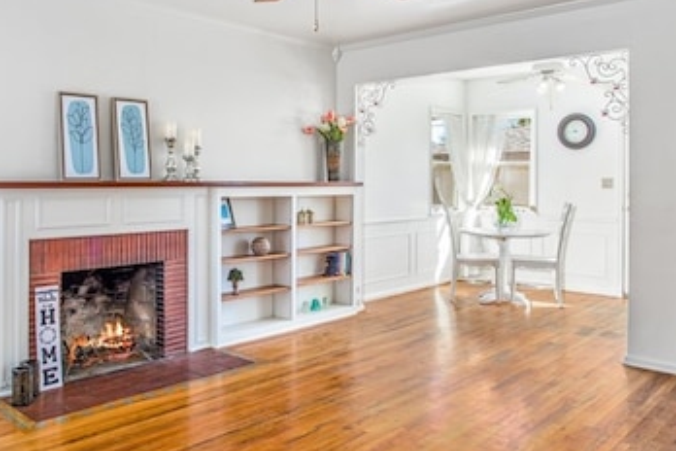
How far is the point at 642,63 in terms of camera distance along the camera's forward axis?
4619 mm

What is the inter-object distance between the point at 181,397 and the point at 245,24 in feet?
10.5

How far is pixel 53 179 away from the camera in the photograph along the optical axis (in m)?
4.04

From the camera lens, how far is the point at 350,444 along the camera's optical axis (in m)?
3.19

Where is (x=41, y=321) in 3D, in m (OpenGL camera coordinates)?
(-1.87, -0.60, -3.72)

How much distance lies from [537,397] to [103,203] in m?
3.05

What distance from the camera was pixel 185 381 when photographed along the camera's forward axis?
13.2ft

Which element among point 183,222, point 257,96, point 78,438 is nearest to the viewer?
point 78,438

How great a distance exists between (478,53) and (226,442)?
3840 mm

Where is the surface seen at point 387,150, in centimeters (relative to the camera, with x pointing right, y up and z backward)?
(55, 88, -730)

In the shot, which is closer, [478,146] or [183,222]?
[183,222]

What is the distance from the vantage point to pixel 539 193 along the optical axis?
26.5 ft

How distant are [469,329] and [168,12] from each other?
12.2 ft

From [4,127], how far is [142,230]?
1.15 meters

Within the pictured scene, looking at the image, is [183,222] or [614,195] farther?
[614,195]

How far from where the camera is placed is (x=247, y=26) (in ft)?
17.6

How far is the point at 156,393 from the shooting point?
12.4 feet

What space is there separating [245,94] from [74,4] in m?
1.73

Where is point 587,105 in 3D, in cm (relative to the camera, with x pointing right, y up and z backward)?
(292, 143, -765)

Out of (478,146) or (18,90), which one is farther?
(478,146)

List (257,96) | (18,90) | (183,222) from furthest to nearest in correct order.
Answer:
(257,96) → (183,222) → (18,90)

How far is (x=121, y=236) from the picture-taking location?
4.20 metres

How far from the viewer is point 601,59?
5.05m
